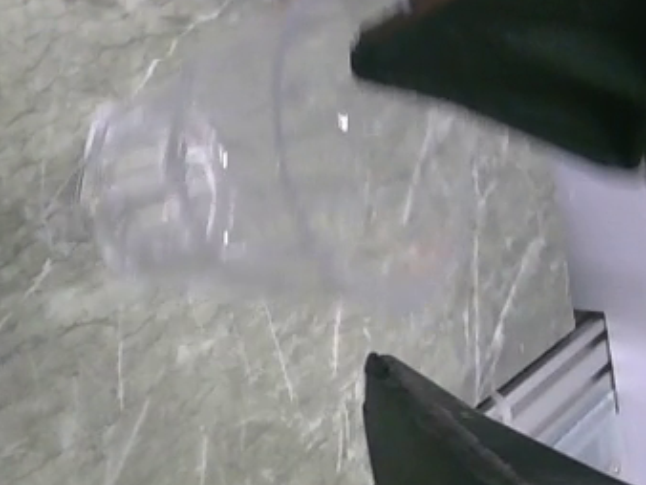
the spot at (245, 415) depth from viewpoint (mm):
377
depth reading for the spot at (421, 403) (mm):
116
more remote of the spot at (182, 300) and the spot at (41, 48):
spot at (182, 300)
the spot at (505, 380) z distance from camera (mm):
556
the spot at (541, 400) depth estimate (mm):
588
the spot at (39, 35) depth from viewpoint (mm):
296
